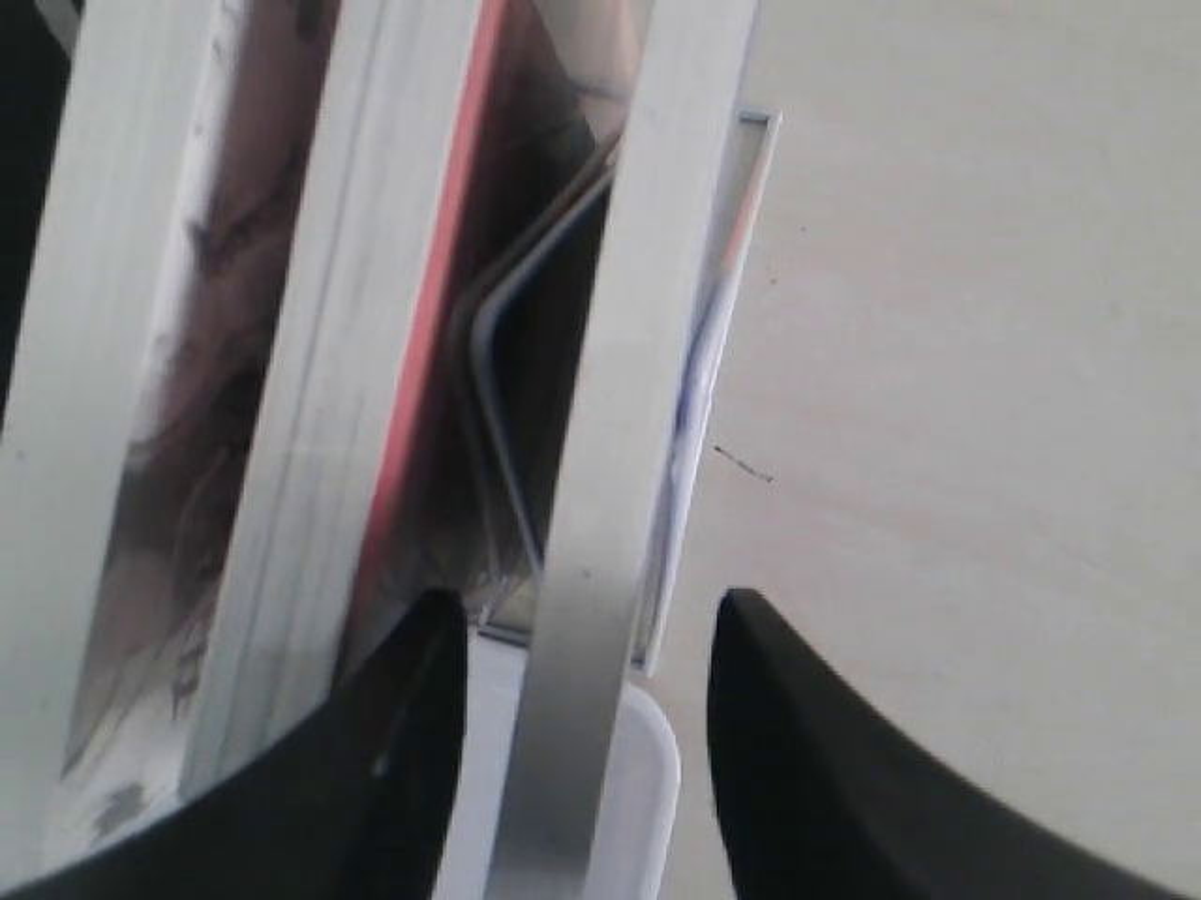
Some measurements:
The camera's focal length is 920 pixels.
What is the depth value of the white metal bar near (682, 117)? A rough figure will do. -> roughly 0.10 metres
